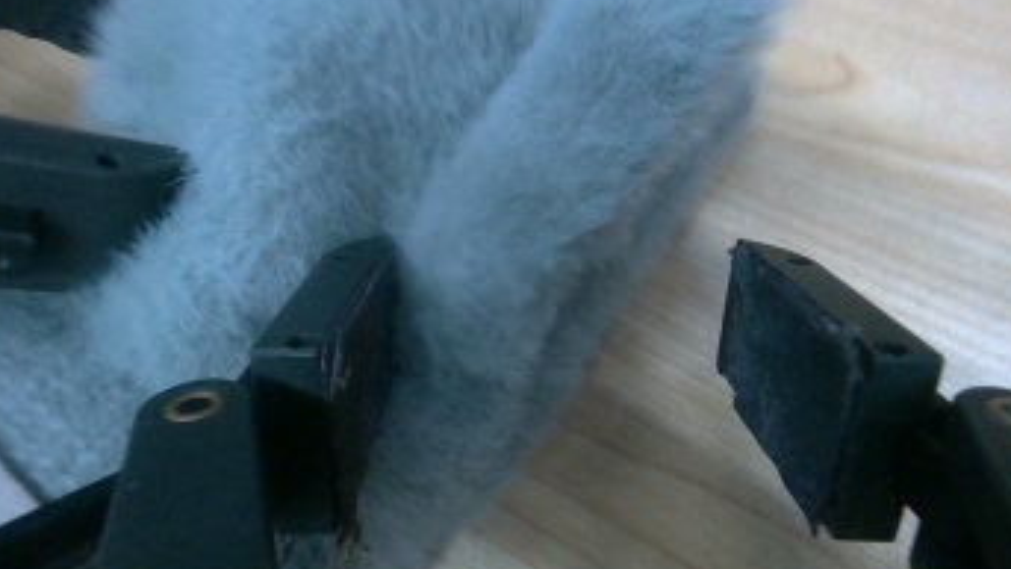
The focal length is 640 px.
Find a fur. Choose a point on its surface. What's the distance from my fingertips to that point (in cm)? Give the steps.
Where the fingertips would meet: pixel (547, 296), depth ~ 11.2 cm
Fur: pixel (449, 75), depth ~ 12.1 cm
Forward = object depth - fingertip depth = 12.1 - 11.2 = 0.9 cm
Right of the fingertips ~ -1.8 cm
Down from the fingertips ~ -4.1 cm
Distance = sqrt(forward**2 + right**2 + down**2) = sqrt(0.9**2 + (-1.8)**2 + (-4.1)**2) = 4.6 cm
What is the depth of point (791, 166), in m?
0.141
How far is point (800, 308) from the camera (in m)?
0.079
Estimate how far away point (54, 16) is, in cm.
13.1
